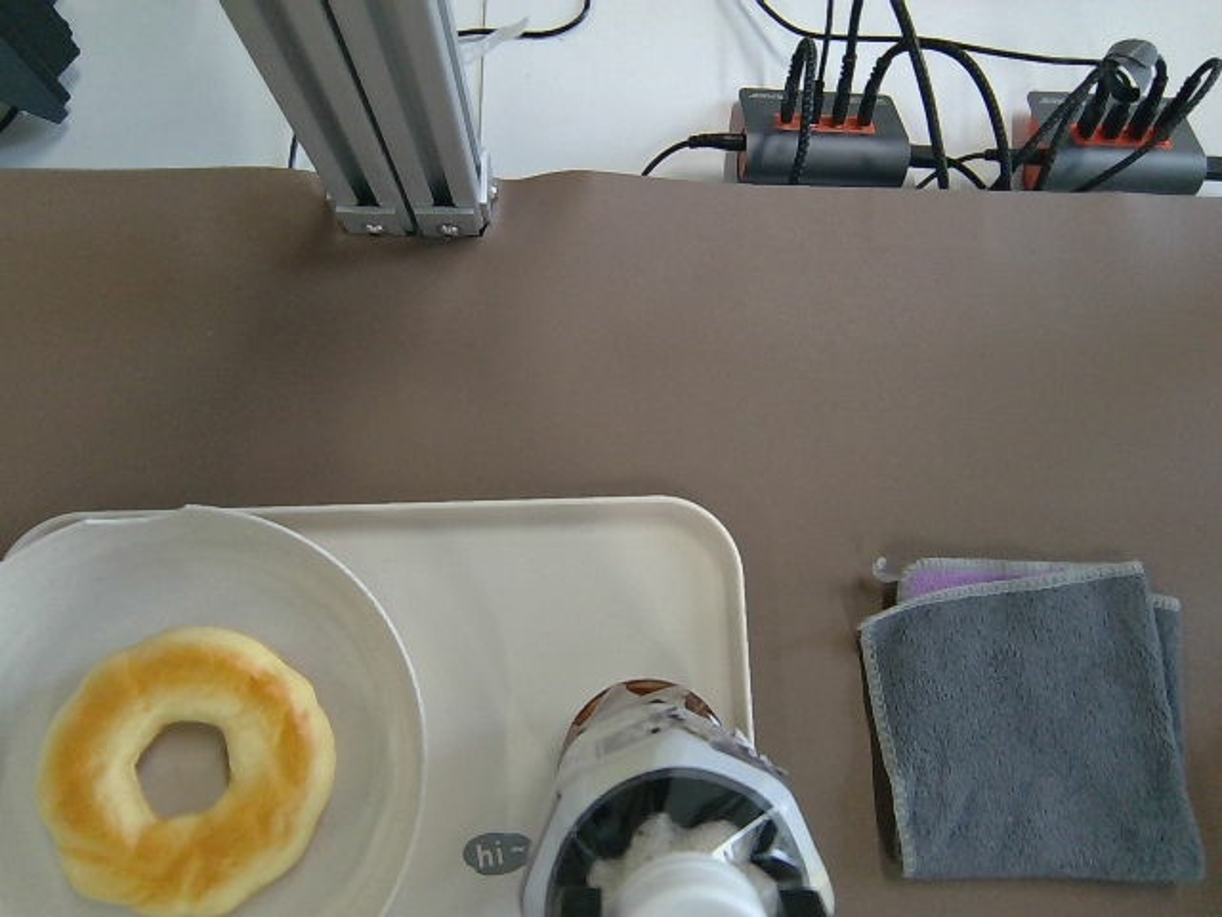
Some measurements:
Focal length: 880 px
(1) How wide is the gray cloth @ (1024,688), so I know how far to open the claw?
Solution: 13.0 cm
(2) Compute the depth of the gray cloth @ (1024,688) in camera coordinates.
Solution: 36.8 cm
